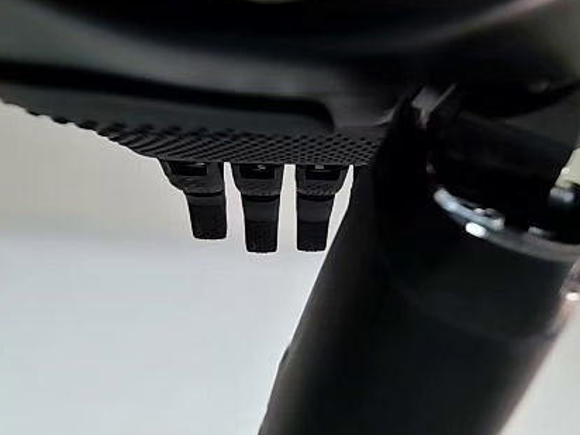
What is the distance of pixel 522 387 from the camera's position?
66 millimetres

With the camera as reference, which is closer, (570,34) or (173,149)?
(570,34)

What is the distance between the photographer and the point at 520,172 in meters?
0.06

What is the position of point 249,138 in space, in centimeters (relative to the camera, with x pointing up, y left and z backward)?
(1.5, 0.8, -8.5)

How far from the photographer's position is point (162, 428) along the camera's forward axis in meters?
0.51

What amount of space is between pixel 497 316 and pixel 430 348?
1.1 cm

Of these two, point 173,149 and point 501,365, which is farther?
point 173,149

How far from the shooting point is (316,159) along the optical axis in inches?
4.04

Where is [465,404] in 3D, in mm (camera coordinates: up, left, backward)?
(-29, -27, -64)

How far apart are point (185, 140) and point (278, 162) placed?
0.088ft

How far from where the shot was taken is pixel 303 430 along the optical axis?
80 millimetres

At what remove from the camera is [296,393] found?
81mm

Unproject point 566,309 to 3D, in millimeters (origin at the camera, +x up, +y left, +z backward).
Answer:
(-13, -40, -60)

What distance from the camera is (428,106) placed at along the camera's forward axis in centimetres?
6.3

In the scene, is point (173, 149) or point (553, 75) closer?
point (553, 75)

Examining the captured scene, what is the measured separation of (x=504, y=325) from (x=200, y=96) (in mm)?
55

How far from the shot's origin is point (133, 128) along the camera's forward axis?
0.264 feet

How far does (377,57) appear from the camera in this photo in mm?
54

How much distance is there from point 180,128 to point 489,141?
53 millimetres

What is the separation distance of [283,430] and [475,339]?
0.04 m
